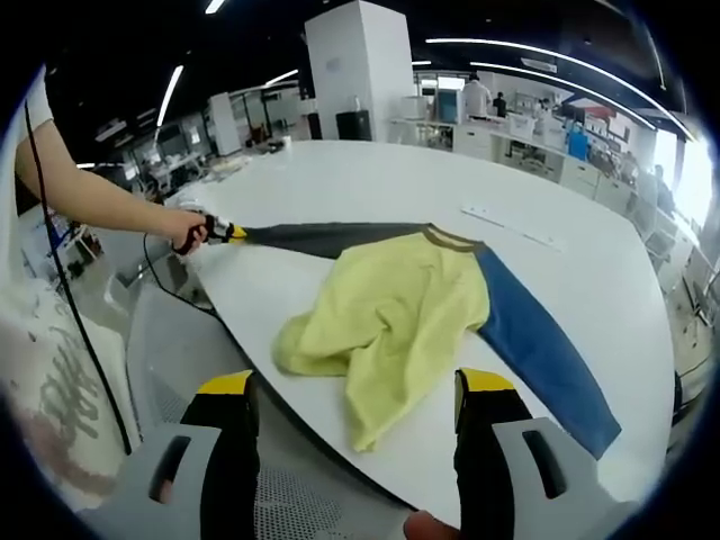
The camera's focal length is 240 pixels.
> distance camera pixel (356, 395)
Somewhere near 25.2 cm.
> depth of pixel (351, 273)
40.6 cm.
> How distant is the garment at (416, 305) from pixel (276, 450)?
I get 28.5 cm.
